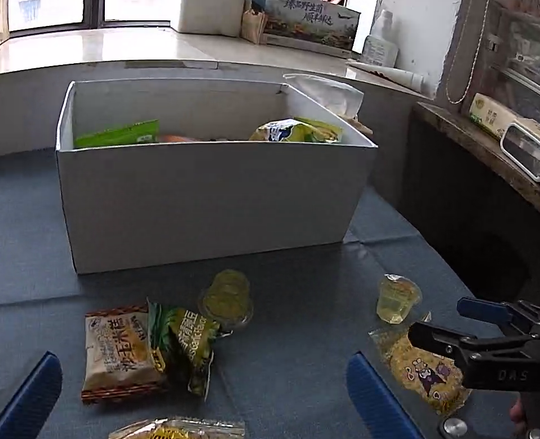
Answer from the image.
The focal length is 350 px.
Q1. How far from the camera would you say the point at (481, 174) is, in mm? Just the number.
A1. 1059

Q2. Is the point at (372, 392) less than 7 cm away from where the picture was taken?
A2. no

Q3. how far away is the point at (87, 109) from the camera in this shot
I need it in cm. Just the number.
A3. 37

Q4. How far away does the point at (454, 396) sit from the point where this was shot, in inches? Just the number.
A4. 9

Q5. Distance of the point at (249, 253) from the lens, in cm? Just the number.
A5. 34

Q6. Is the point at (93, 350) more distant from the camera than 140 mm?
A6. yes

